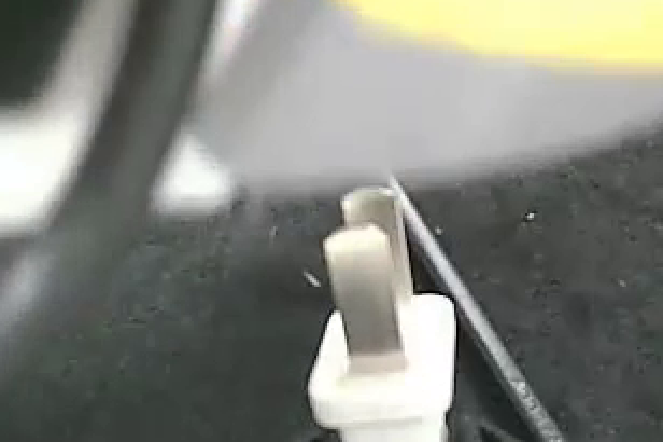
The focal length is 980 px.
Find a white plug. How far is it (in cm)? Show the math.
Location: (388, 350)
Edges: (312, 407), (445, 410)
Span in the image = sqrt((445 - 312)^2 + (410 - 407)^2) = 133 px
True span: about 1.5 cm
Depth = focal length * true span / span in the image = 980 * 1.5 / 133 = 11.1 cm
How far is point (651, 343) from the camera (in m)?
0.173
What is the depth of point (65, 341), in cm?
15.9
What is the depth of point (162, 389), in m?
0.160
